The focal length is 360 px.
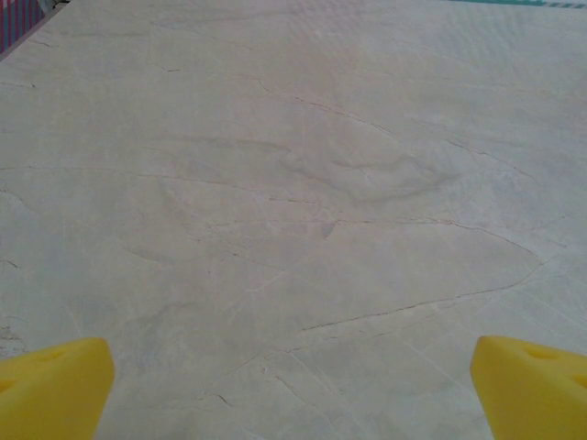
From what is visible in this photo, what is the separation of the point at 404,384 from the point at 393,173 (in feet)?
0.367

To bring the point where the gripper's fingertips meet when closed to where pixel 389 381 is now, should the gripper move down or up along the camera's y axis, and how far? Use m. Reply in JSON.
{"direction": "down", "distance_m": 0.026}

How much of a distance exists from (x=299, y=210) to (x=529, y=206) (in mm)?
122

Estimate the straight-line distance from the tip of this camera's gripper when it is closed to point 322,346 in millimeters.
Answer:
55

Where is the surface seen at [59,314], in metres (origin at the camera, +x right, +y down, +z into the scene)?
(-0.097, 0.040, 0.151)

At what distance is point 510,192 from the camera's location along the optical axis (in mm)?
194

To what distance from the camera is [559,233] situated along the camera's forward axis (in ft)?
0.585

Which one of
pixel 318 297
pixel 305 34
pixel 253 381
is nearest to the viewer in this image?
pixel 253 381

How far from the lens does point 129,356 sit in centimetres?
14.1

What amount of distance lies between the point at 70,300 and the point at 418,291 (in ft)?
0.500

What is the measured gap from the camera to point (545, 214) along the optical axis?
0.609 feet

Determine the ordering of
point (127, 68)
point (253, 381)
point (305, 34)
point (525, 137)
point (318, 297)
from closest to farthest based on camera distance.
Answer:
point (253, 381) → point (318, 297) → point (525, 137) → point (127, 68) → point (305, 34)

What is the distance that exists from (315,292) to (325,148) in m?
0.094

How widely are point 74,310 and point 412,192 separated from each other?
0.564 ft

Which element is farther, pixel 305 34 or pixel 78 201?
pixel 305 34

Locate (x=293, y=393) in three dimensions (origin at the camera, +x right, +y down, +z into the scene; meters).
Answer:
(0.002, 0.064, 0.134)

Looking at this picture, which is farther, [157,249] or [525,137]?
[525,137]

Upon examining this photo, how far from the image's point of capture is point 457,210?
0.613 feet

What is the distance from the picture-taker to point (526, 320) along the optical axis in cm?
15.1

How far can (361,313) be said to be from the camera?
0.152 m

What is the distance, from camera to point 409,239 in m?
0.175

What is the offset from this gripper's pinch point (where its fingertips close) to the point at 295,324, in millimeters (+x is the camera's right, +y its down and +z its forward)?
(2, 8, 56)

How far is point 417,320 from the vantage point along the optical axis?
151mm

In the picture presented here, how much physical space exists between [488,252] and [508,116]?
115 mm

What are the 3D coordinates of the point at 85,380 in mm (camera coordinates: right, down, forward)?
(-47, 37, 83)

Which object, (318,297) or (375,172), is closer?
(318,297)

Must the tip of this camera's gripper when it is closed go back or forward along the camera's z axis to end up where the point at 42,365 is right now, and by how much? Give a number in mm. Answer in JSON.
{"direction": "back", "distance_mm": 18}
